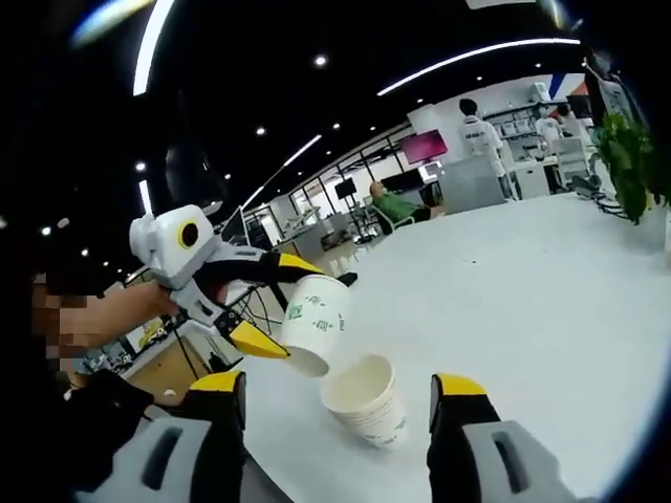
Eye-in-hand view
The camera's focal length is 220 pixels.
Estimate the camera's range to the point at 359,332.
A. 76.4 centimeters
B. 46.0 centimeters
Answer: B.
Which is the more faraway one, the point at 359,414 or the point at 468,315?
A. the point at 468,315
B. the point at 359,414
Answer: A.
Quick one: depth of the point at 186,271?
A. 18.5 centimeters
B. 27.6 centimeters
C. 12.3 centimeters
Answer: A.
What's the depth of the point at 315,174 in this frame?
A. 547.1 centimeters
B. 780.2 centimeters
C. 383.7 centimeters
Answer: A.
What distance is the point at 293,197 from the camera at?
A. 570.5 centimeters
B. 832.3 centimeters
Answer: A.
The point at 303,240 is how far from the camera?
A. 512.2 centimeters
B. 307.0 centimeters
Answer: A.
